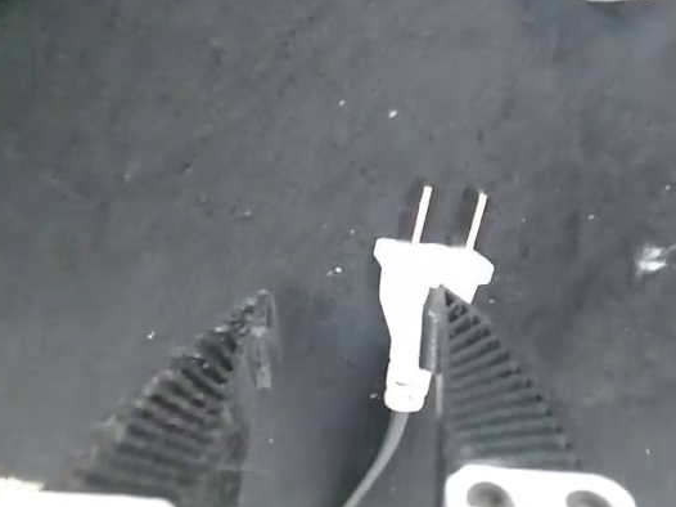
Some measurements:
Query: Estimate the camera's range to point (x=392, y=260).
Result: 127 mm
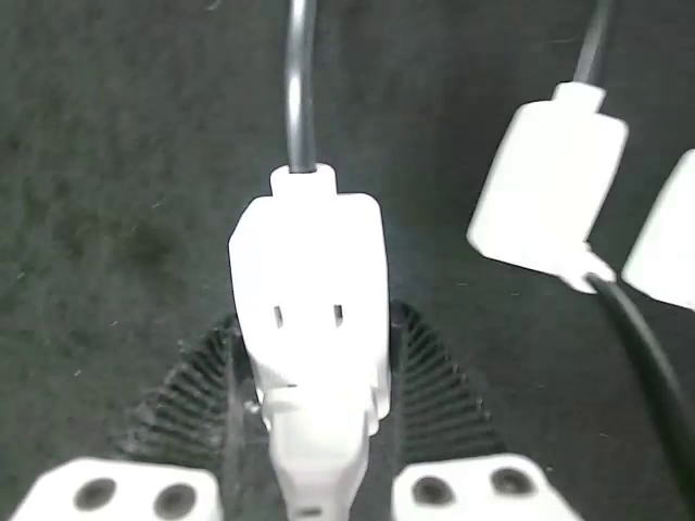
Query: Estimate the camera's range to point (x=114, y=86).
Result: 160 mm
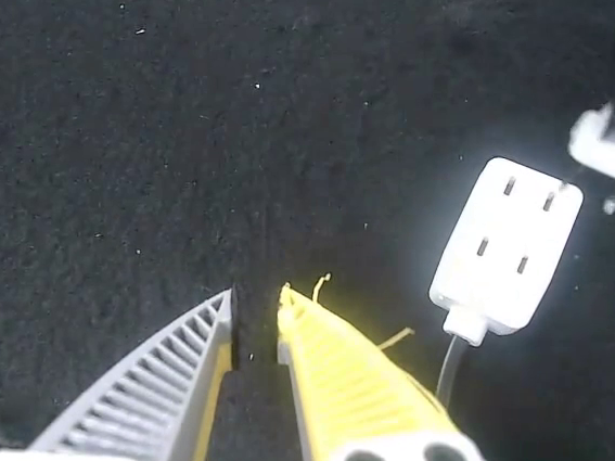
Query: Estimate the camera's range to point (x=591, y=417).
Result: 152 mm
